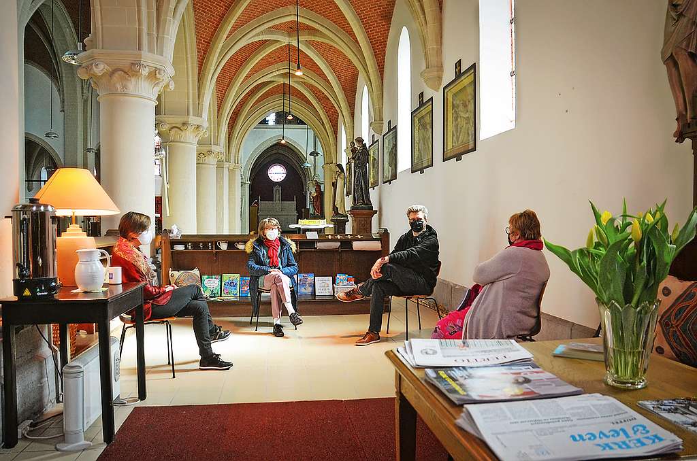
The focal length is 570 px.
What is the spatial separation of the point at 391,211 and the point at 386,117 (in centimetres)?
224

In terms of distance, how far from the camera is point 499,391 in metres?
1.51

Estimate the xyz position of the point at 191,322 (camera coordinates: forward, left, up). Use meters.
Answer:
(7.27, 1.99, -1.17)

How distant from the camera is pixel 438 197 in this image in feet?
29.2

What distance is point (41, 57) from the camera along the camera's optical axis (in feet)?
47.5

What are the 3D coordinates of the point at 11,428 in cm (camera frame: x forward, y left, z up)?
(319, 187, -110)

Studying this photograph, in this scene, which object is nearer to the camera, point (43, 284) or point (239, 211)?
point (43, 284)

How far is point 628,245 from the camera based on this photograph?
1.63 meters

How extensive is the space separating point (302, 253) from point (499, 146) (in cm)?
311

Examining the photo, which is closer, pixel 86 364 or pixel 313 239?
pixel 86 364

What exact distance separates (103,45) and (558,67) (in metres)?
5.27

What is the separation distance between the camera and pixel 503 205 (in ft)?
21.0

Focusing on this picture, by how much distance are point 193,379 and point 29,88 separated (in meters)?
14.3

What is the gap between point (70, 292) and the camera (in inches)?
138

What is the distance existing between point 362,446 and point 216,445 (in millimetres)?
824

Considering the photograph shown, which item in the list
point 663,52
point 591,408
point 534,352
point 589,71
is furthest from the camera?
point 589,71

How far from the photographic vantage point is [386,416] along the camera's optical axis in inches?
145

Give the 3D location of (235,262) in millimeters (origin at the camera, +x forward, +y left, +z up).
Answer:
(7969, 1564, -449)

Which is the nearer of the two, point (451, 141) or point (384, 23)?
point (451, 141)

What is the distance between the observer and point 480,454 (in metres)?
1.22

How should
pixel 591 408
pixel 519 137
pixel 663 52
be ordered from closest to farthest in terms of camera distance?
pixel 591 408 → pixel 663 52 → pixel 519 137

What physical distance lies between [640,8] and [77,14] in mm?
11276

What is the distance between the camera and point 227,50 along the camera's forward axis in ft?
43.9
